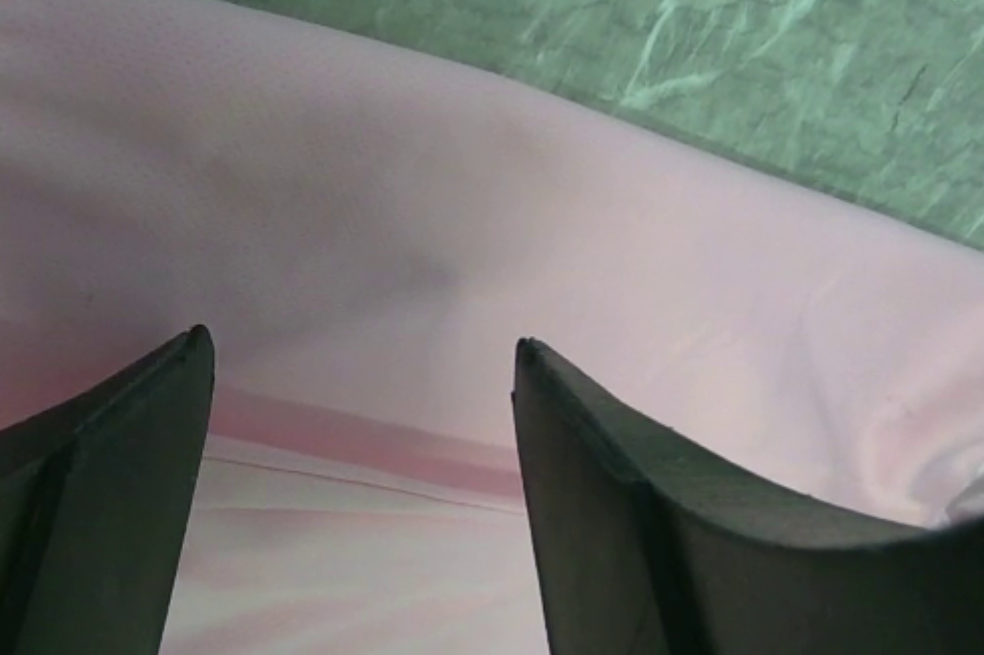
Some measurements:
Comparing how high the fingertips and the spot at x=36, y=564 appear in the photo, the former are higher.
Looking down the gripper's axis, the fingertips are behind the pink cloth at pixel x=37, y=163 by 14 millimetres.
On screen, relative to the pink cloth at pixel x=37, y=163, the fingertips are lower.
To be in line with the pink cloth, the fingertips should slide 54 millimetres to the left.
